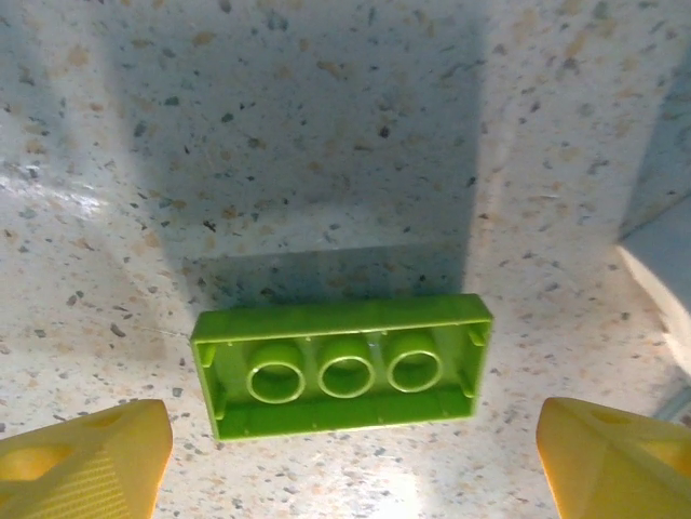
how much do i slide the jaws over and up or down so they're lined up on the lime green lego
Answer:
2 mm left, 8 mm up
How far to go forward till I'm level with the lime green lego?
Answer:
9 mm
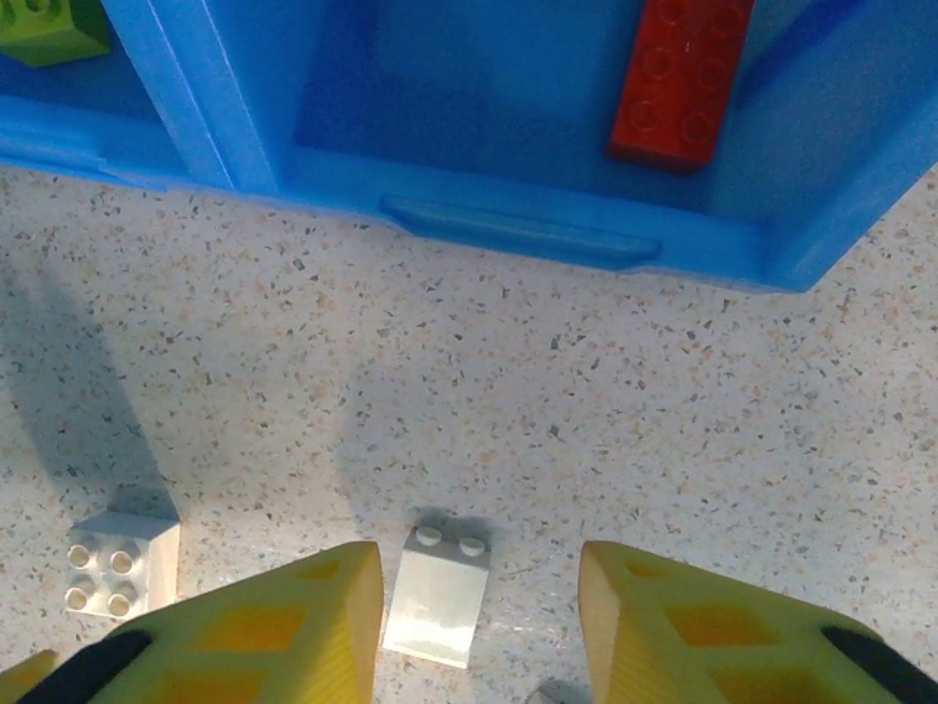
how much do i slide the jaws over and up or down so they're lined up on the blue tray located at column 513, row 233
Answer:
10 mm right, 33 mm up
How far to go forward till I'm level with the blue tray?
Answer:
90 mm
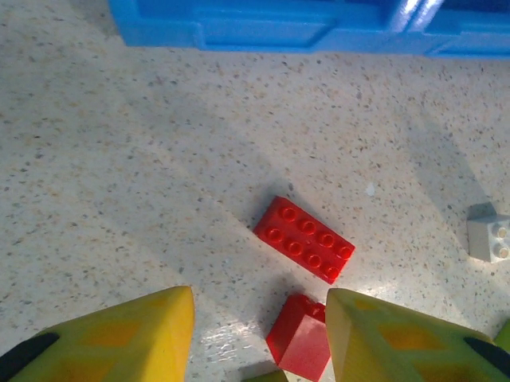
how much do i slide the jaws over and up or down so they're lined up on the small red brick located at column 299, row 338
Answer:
26 mm right, 100 mm down
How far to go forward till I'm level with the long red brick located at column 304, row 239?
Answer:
101 mm
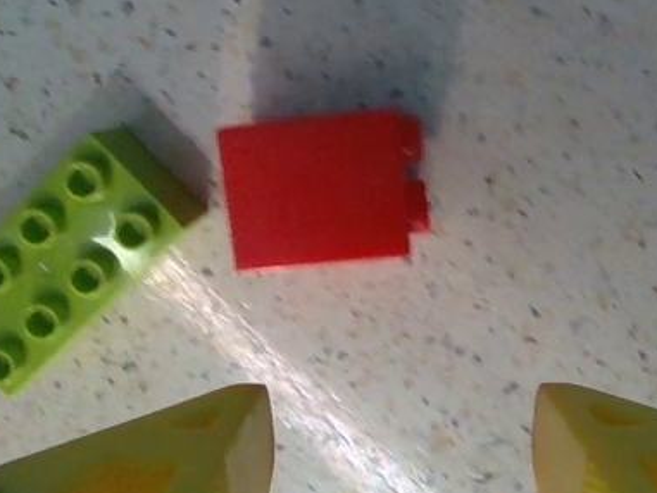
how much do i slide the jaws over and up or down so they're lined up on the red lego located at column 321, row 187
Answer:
16 mm left, 6 mm up
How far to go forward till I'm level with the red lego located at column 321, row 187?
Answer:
57 mm
